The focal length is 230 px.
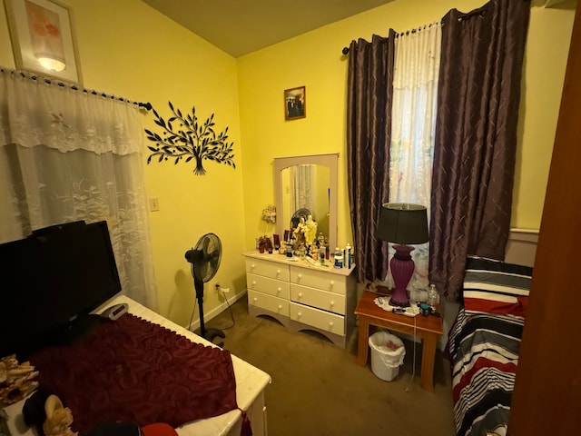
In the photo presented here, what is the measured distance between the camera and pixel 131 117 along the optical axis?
62.7 inches

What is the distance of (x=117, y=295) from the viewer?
4.51 ft

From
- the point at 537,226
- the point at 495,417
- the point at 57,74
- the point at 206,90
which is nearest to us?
the point at 495,417

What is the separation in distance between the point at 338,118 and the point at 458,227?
131 centimetres

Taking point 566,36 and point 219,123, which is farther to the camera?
point 219,123

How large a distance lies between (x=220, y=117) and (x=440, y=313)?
2623 mm

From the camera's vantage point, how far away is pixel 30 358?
0.87 meters

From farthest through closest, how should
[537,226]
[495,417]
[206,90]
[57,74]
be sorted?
[206,90] > [537,226] > [57,74] > [495,417]

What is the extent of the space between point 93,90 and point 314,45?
5.79 feet

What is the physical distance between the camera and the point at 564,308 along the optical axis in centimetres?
45

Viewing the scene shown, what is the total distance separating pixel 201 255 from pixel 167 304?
0.70 metres

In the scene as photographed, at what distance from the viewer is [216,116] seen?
7.57 ft

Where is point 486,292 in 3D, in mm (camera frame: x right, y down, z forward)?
(1285, 486, 1490)

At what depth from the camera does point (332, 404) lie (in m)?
1.48

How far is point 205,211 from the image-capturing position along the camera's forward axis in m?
2.29

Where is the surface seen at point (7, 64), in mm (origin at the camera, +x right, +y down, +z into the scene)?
(-1437, -778, 1153)

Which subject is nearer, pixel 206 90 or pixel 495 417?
pixel 495 417

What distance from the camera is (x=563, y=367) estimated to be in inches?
17.7

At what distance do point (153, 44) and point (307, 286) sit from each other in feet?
7.63

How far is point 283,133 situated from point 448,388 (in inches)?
97.6

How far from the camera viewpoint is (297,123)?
2246mm

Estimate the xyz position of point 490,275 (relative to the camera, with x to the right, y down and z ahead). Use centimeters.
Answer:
(135, 39, 153)
